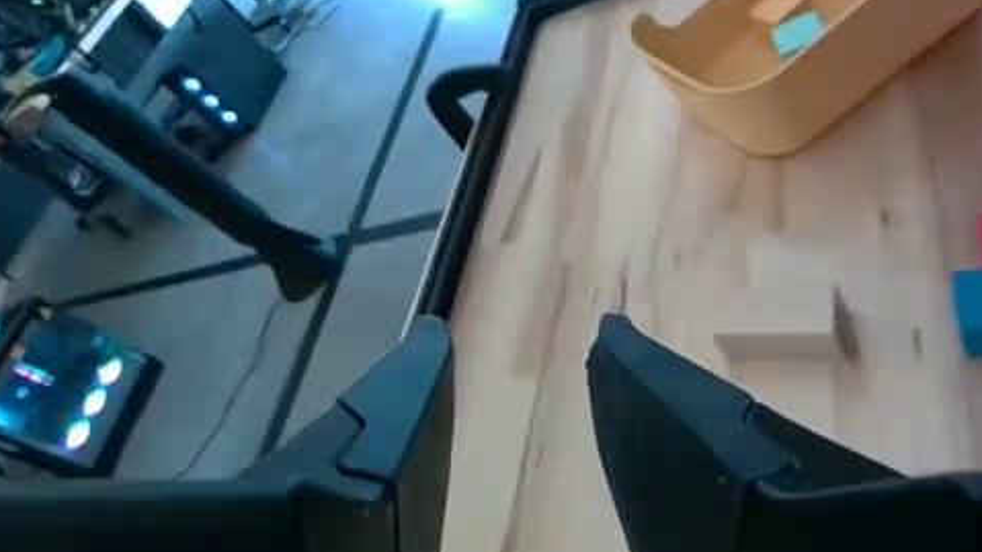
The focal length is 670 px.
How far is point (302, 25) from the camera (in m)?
4.12
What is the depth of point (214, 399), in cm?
229.7
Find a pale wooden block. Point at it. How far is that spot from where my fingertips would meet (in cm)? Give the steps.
Where the fingertips would meet: pixel (518, 353), depth ≈ 11.0 cm
Pale wooden block: pixel (782, 321), depth ≈ 33.4 cm
Forward = object depth - fingertip depth = 33.4 - 11.0 = 22.4 cm
Right of the fingertips ≈ 15.4 cm
Down from the fingertips ≈ 2.3 cm
Distance = √(forward² + right² + down²) = √(22.4² + 15.4² + 2.3²) = 27.3 cm
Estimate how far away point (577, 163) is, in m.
0.54
